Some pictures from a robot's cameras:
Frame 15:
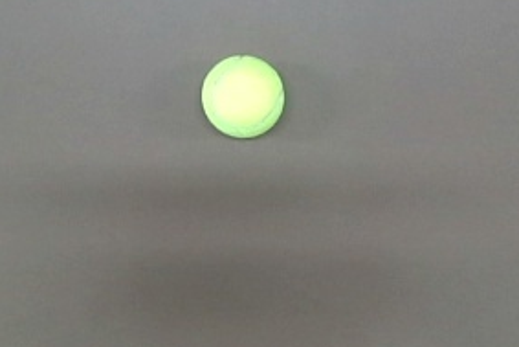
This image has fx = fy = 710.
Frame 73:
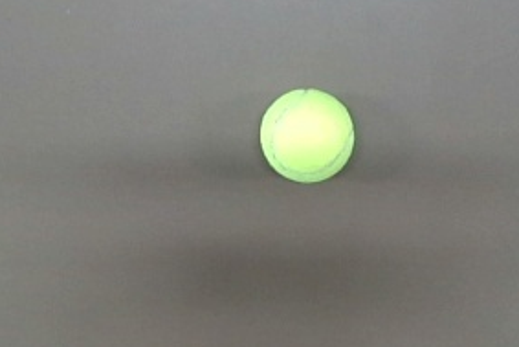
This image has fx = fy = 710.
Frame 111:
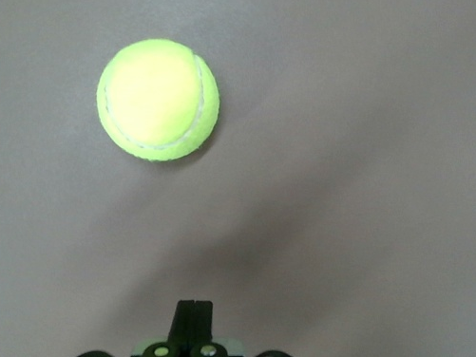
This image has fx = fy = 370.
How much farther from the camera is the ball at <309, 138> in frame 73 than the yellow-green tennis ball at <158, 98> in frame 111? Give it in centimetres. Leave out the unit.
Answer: 30.1
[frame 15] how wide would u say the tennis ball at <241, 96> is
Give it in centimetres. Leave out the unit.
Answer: 6.6
